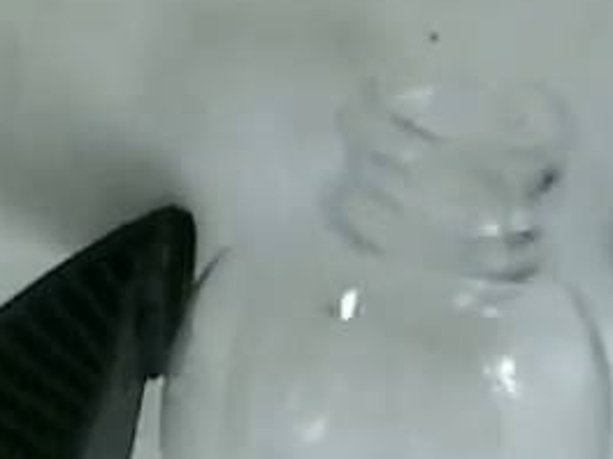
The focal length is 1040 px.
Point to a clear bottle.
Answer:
(395, 411)

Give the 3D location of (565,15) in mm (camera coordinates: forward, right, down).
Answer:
(118, 29, -24)

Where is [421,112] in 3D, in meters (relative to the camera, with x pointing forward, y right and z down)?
(0.124, 0.014, -0.014)

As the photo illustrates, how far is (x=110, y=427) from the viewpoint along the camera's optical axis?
0.109m

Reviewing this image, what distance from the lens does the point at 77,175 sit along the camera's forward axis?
5.08 inches

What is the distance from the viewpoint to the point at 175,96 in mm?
123

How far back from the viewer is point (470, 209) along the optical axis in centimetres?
13.1

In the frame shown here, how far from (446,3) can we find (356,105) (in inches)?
0.64

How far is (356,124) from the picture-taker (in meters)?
0.126

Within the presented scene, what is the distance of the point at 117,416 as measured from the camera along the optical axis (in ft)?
0.369

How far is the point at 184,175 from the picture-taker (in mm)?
129

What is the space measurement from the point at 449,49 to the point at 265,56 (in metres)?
0.021

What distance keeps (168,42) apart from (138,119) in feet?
0.035

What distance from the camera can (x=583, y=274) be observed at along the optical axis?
13.7 cm
